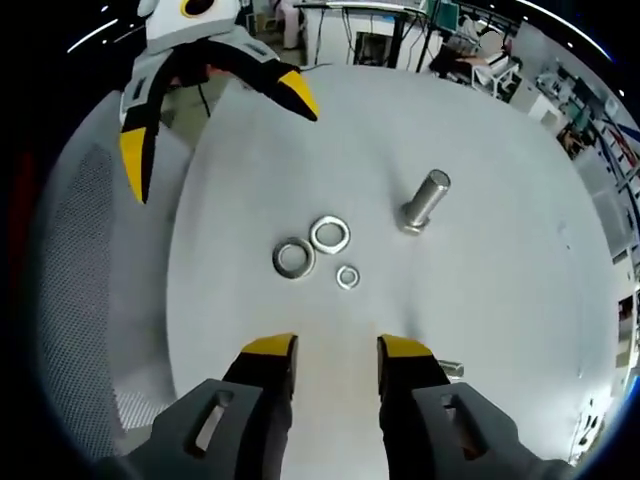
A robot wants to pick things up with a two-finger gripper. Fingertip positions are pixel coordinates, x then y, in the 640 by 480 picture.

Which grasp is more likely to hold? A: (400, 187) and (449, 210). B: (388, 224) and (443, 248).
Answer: A

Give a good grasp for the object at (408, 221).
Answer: [[399, 205], [448, 201]]

